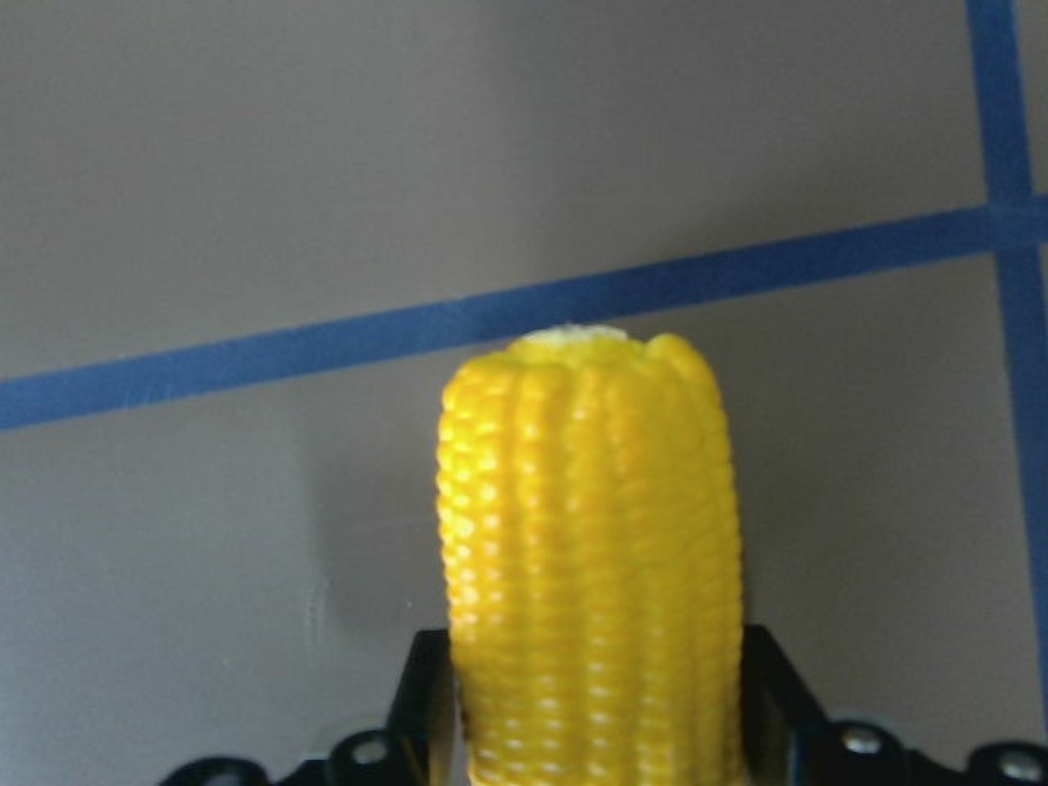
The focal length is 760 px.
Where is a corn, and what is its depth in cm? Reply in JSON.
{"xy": [587, 495], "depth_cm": 11.9}
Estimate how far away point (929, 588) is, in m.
0.162
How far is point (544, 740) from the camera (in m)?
0.123
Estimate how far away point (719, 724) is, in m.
0.131
